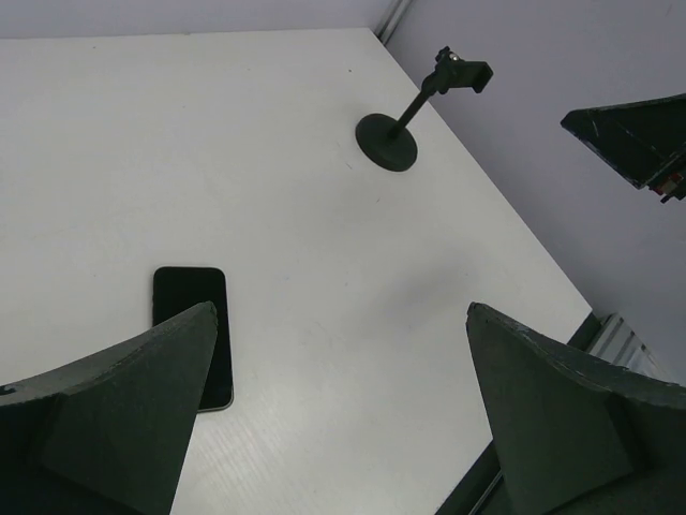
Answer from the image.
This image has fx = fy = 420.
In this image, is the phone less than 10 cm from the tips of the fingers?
nope

